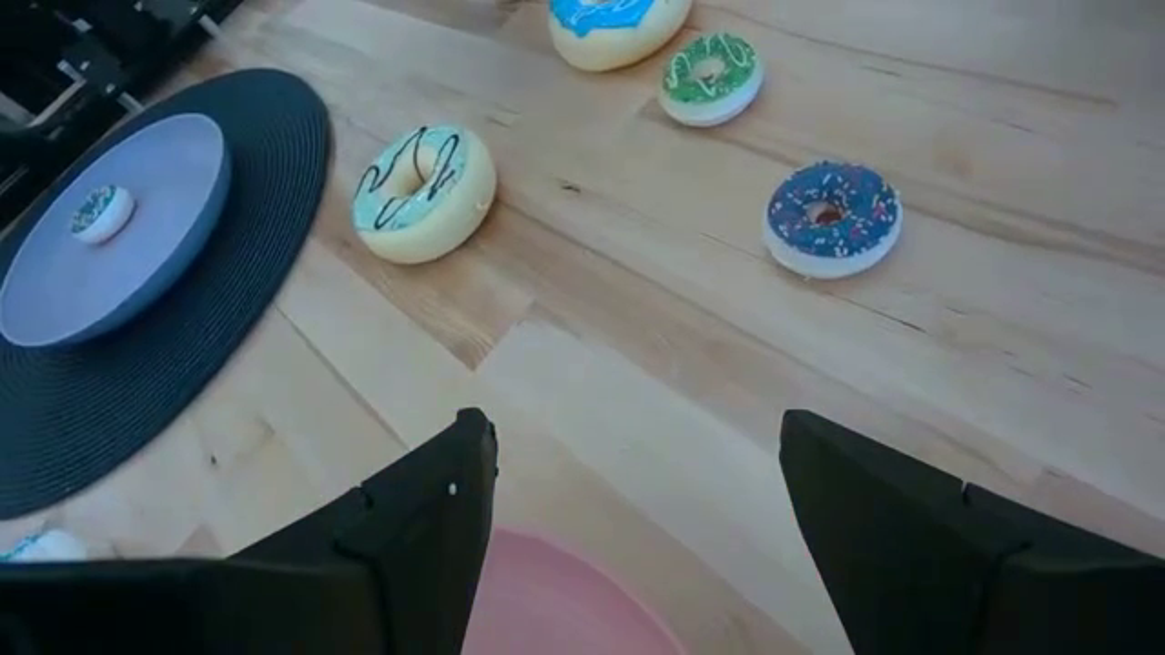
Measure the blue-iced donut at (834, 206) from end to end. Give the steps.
True span: about 4.7 cm
Edge pixels: (767, 220), (901, 220)
Span in the image = 901 - 767 = 134 px
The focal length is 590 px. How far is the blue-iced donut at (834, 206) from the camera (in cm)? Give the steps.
Distance from the camera = focal length * true span / span in the image = 590 * 4.7 / 134 = 20.7 cm
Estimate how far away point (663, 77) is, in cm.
31.4
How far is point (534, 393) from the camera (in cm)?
25.0
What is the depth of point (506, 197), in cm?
31.4
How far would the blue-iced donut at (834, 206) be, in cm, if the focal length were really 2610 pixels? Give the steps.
Distance from the camera = focal length * true span / span in the image = 2610 * 4.7 / 134 = 91.5 cm
